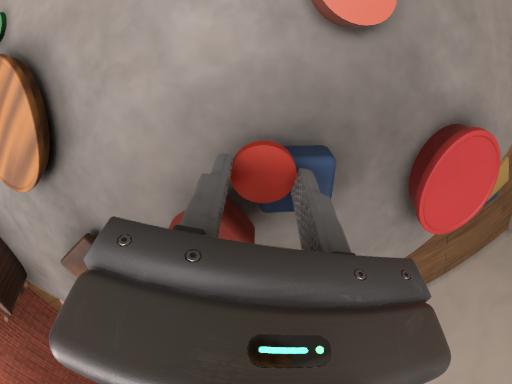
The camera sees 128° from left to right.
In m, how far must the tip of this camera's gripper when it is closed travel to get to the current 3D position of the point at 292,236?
0.113

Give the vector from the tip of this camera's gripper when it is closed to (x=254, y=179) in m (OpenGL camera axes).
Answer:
(-0.006, -0.004, 0.000)

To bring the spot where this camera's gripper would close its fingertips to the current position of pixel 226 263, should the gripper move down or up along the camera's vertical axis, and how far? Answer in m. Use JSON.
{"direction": "down", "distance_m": 0.031}

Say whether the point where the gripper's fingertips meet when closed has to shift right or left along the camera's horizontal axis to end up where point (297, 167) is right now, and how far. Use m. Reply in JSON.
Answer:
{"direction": "right", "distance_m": 0.025}

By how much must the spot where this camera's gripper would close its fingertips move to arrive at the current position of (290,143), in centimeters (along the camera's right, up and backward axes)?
(2.3, 2.8, -3.1)

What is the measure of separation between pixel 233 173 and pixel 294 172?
40 millimetres

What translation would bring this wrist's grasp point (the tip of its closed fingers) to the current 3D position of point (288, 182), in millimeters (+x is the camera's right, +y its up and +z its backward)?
(17, -6, 0)

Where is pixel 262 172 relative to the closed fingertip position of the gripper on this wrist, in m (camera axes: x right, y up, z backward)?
(-0.001, 0.001, 0.003)

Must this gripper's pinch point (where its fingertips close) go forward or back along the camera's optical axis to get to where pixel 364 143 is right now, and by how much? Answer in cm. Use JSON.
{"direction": "forward", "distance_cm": 2.8}

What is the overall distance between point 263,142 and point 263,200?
0.042 m

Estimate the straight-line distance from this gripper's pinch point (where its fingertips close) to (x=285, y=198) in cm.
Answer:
3.5

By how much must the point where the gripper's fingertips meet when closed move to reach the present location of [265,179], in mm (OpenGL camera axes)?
(1, -4, 0)

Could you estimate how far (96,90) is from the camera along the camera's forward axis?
154mm

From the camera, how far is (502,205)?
1.132 metres

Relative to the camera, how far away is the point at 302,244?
11.4 centimetres

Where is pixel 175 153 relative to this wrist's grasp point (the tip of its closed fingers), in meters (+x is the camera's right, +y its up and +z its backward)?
(-0.075, 0.022, -0.037)

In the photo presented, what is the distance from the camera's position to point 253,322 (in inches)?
1.78

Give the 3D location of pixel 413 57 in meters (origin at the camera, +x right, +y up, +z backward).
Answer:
(0.129, 0.110, -0.134)

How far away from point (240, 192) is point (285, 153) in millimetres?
42

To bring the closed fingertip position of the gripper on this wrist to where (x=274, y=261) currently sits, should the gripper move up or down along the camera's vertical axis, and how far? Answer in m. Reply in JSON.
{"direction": "down", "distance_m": 0.032}
